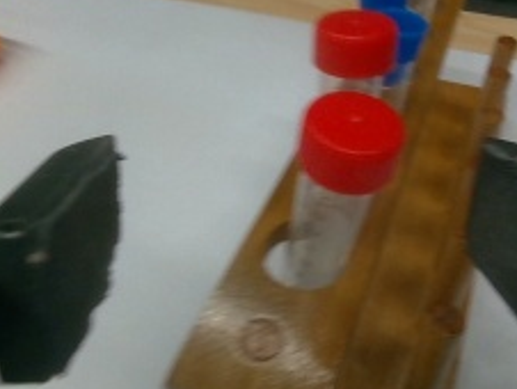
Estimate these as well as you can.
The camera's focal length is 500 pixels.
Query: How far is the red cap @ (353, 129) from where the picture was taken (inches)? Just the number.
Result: 3.8
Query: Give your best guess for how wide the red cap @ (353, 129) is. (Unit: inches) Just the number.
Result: 0.7
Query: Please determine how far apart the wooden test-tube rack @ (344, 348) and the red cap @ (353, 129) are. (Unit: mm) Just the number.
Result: 52
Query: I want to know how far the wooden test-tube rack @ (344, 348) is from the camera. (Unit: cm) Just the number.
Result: 11.2
